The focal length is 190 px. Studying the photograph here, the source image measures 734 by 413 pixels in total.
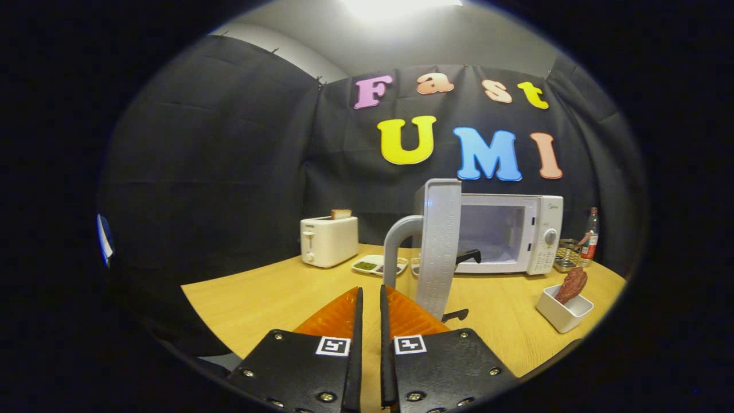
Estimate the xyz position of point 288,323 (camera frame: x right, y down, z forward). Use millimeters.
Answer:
(-146, 218, 247)

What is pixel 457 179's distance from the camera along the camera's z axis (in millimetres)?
808

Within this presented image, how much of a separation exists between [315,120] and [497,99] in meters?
1.177

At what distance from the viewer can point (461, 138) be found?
79.9 cm

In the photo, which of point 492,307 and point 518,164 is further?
point 518,164

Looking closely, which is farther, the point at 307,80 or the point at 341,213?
the point at 307,80

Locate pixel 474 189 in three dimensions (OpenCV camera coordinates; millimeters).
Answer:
(470, -129, 779)

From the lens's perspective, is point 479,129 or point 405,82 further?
point 405,82

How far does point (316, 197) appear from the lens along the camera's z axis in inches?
41.24

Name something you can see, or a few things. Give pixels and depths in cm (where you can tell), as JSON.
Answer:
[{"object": "food", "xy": [572, 285]}, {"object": "wire rack", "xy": [566, 255]}, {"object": "wooden bench", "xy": [275, 298], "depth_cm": 33.7}, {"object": "divided white tray", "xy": [378, 265], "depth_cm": 52.3}, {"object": "bottle", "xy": [590, 234]}, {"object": "curved grey handle", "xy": [395, 246]}]

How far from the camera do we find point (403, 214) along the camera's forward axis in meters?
0.896

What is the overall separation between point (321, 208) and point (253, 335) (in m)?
0.893

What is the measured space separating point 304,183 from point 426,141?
749 millimetres

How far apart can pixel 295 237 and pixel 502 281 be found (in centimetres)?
101.0

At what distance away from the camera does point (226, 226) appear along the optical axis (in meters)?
0.671

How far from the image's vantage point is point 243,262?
2.440 feet

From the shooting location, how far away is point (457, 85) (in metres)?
0.790
